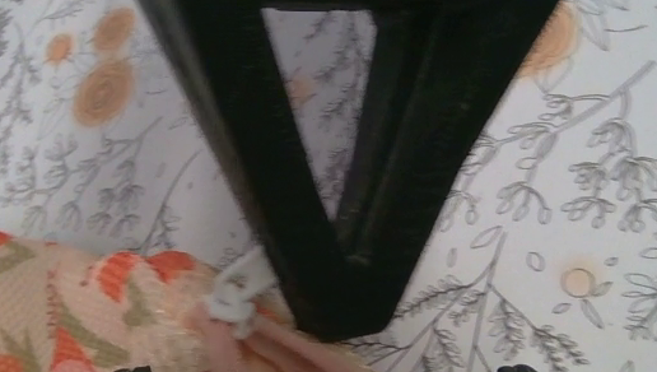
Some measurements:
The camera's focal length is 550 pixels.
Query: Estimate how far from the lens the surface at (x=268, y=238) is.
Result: 8.8 cm
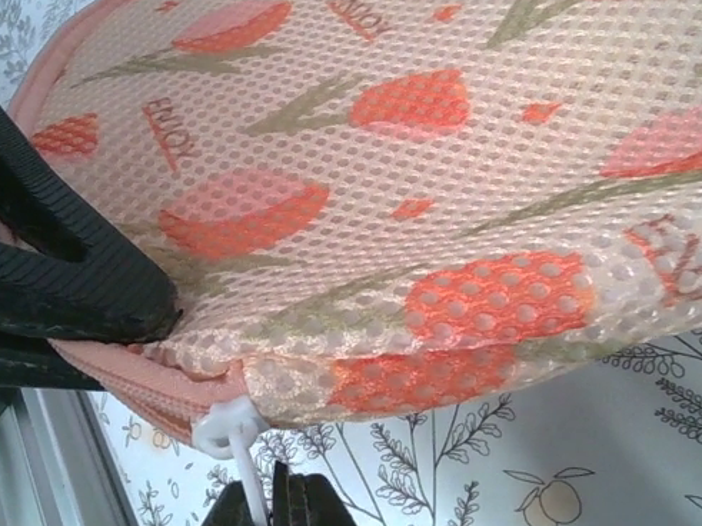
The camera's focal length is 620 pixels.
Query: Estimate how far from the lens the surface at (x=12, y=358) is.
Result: 8.6 cm
